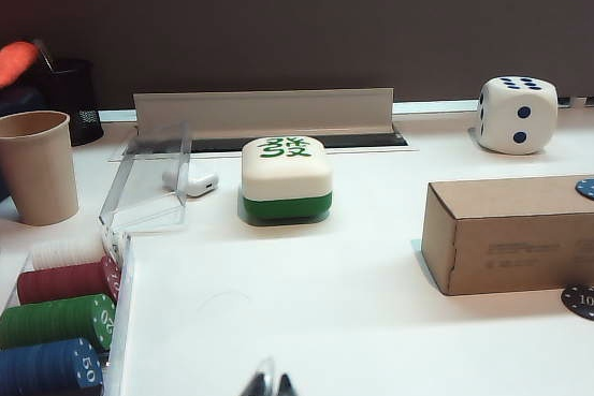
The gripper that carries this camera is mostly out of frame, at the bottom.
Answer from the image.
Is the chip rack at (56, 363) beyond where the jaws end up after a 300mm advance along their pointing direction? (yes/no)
no
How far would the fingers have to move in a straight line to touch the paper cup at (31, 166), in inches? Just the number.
17
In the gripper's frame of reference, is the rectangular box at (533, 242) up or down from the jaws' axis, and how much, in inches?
down by 5
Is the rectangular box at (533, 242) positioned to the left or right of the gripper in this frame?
right
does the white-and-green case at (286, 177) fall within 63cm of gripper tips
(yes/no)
yes
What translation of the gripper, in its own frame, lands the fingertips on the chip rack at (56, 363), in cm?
left by 13, down by 13, forward by 12
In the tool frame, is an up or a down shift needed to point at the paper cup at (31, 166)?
down
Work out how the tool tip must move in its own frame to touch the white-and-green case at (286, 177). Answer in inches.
left by 1, down by 5, forward by 13
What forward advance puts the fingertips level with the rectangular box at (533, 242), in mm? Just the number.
238
